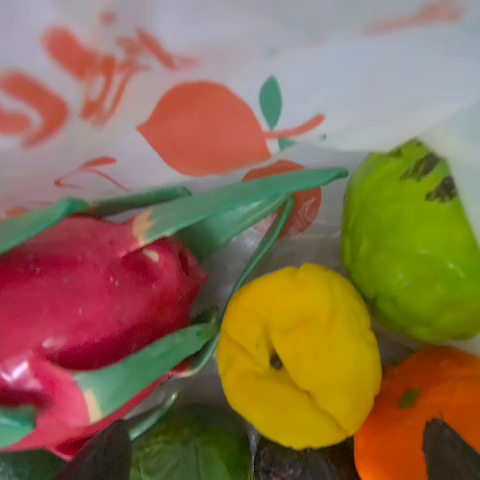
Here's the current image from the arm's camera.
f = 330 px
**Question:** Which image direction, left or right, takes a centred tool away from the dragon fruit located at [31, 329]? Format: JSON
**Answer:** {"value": "right"}

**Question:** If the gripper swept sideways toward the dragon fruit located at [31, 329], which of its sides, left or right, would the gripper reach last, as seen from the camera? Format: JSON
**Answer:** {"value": "left"}

